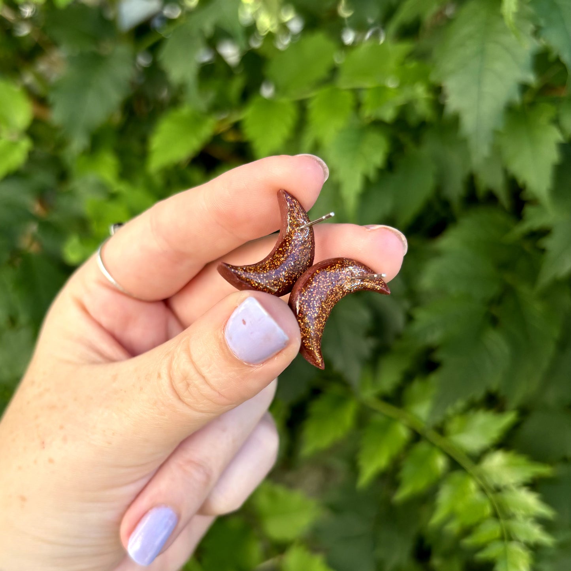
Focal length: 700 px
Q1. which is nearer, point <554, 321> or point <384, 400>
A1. point <554, 321>

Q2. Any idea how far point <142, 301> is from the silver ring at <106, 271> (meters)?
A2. about 0.012 m

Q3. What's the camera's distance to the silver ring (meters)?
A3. about 0.165 m

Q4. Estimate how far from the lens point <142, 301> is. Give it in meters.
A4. about 0.172 m

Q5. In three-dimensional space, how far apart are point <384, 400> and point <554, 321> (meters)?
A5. about 0.058 m

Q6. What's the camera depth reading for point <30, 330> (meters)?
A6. about 0.194 m

